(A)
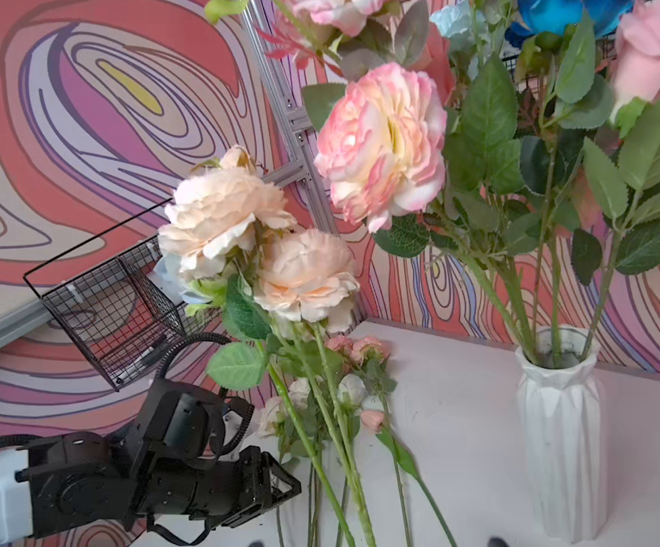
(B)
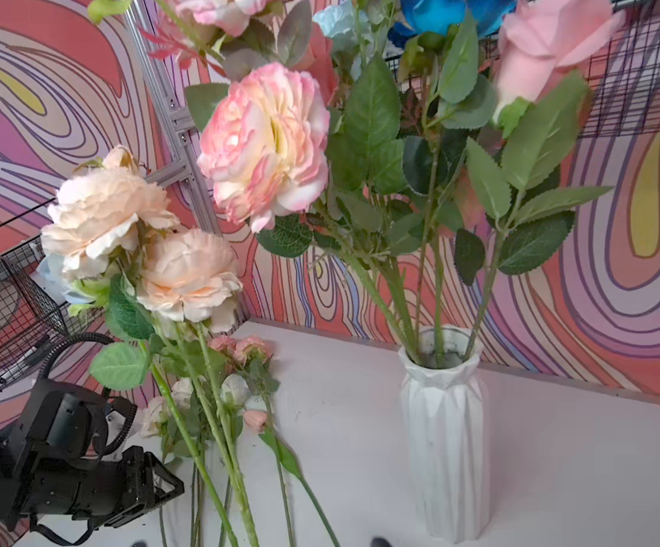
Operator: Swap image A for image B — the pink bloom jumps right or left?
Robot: Left
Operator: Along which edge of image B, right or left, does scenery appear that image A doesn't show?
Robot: Right
